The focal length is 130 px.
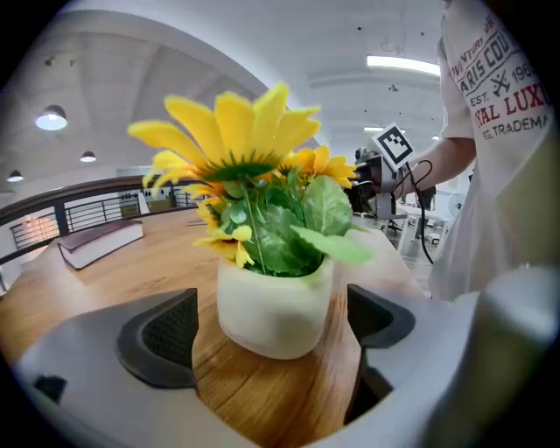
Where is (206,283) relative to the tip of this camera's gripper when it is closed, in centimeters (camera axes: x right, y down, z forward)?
(-10.8, 2.9, 5.5)

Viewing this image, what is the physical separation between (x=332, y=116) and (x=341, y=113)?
1.150 ft

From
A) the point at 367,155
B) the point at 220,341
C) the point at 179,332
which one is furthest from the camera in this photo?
the point at 367,155

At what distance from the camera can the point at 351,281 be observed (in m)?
0.174

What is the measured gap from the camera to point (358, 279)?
176 mm

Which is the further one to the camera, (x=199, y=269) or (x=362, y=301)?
(x=199, y=269)

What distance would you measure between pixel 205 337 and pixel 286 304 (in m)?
0.096

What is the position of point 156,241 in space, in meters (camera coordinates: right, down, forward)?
(-0.319, 0.041, 0.275)

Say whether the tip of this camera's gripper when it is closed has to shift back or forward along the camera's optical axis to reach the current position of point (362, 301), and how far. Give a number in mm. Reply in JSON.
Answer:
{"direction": "back", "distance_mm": 32}

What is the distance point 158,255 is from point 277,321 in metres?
0.288

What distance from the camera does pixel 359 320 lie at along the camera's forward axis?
7.7 centimetres

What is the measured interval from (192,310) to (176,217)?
0.619 metres

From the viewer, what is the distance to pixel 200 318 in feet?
0.362

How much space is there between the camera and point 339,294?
15.0 centimetres

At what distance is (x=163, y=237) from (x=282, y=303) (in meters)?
0.399

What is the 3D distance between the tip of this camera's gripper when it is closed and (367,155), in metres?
0.243

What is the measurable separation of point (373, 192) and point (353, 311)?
0.208m

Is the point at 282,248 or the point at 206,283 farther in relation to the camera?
the point at 206,283

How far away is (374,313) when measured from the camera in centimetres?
6.3

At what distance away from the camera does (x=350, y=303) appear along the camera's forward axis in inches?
3.63

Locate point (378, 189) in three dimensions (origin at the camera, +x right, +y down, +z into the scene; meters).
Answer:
(0.172, -0.061, 0.189)

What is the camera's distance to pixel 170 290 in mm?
140

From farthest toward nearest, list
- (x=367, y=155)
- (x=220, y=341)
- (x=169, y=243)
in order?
(x=169, y=243)
(x=367, y=155)
(x=220, y=341)

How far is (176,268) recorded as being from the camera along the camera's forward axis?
188 millimetres

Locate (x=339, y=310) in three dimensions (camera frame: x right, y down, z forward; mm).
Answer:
(70, 95, 125)

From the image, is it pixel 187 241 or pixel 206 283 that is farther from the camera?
pixel 187 241

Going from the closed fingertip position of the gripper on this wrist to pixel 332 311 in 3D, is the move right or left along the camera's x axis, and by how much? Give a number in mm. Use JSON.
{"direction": "right", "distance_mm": 53}
